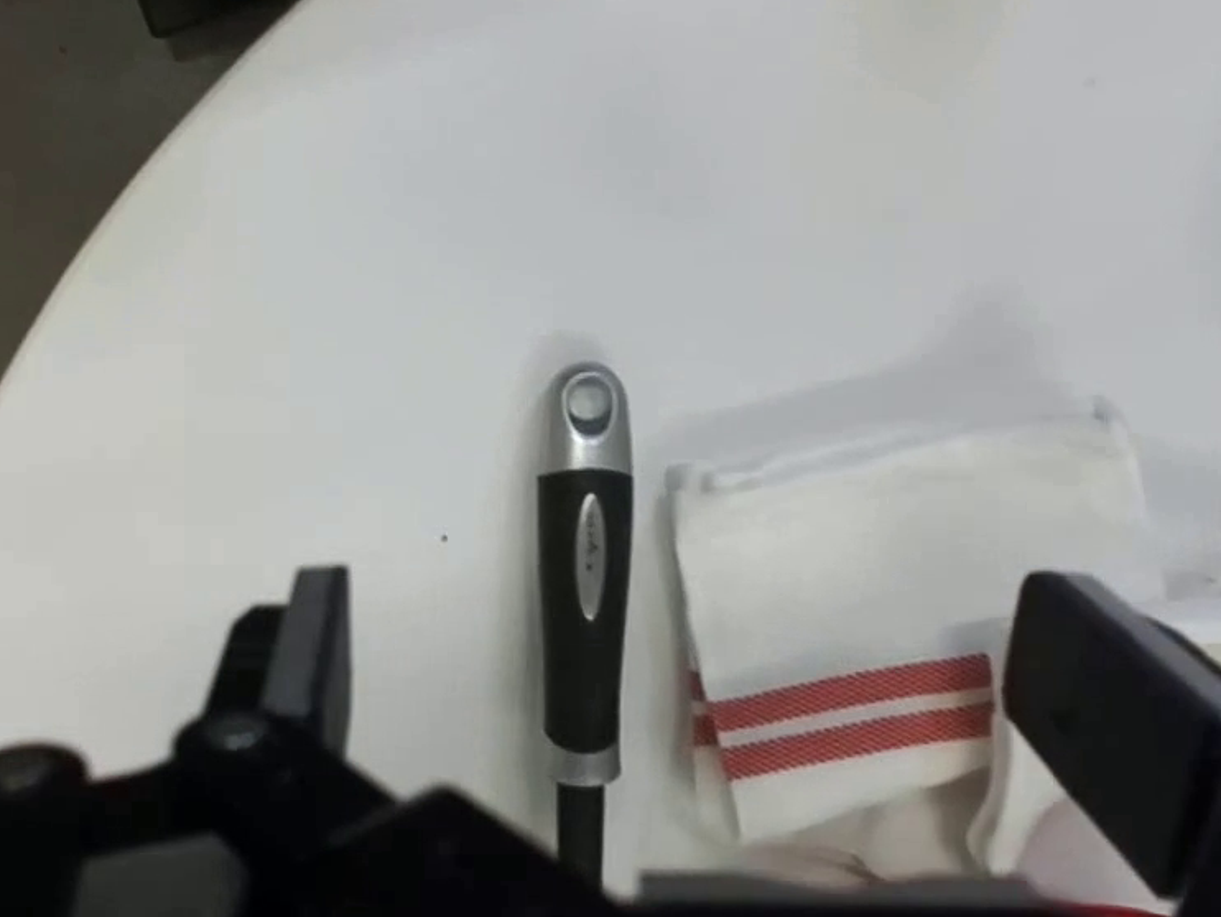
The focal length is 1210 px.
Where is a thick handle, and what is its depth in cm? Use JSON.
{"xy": [583, 499], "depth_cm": 37.1}
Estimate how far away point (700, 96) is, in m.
0.376
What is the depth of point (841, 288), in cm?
38.8
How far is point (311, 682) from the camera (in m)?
0.129
